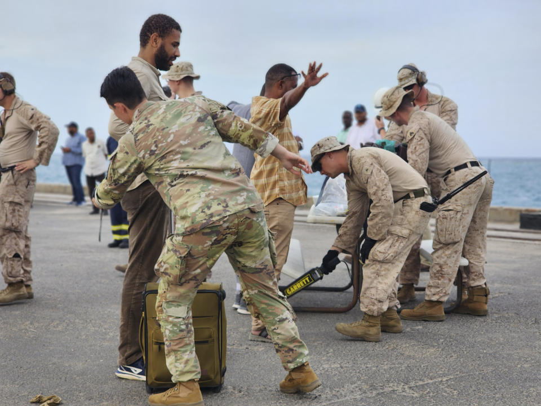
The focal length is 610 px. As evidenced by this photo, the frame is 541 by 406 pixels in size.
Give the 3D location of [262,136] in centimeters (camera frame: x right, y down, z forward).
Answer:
(-4, -36, 331)

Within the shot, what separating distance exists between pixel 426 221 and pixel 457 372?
50.3 inches

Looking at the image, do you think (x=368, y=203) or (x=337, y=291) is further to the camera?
(x=337, y=291)

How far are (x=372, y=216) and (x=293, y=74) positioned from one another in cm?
131

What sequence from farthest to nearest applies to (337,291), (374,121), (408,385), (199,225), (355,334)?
(374,121), (337,291), (355,334), (408,385), (199,225)

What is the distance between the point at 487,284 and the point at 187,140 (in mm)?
4566

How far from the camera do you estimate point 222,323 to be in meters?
3.64

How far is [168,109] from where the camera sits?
3.20 m

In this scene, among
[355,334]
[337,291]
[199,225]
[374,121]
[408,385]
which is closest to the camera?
[199,225]

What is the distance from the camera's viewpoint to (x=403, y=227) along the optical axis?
185 inches

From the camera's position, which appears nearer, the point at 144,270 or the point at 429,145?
the point at 144,270

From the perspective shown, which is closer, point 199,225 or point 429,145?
point 199,225

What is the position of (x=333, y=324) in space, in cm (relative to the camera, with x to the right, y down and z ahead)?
(53, 102, 513)

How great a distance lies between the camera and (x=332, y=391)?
142 inches

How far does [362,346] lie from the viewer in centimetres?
450

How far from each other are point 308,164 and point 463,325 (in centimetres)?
248

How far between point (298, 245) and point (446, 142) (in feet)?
6.18

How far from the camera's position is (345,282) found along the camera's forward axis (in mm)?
6820

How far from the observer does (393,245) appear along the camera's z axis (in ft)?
15.3

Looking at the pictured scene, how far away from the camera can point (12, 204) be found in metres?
5.62

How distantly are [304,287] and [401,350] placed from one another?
1.09 metres

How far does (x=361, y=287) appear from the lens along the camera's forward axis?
520cm

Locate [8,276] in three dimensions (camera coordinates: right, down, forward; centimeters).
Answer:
(-244, 68, 566)
